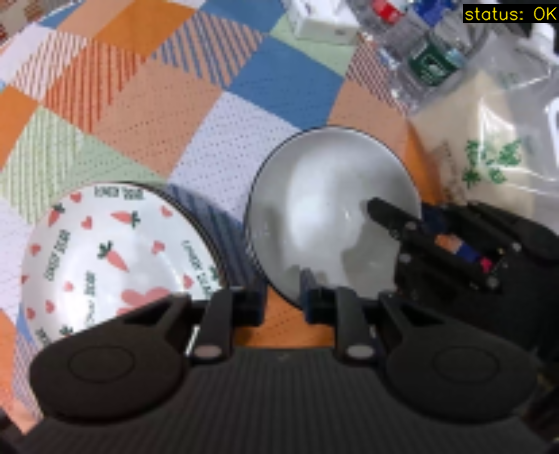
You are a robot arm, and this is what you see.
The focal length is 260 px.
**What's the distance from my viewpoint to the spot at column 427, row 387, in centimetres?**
roughly 4.3 cm

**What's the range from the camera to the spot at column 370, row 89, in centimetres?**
roughly 33.2 cm

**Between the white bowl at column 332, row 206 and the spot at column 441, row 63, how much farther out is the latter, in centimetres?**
roughly 6.8 cm

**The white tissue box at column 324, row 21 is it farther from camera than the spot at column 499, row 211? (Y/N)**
Y

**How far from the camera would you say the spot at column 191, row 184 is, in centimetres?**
roughly 24.7 cm

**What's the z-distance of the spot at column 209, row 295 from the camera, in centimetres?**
roughly 19.4 cm

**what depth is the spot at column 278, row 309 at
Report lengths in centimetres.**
roughly 24.7 cm

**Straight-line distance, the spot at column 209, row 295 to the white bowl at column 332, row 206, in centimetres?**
roughly 11.6 cm

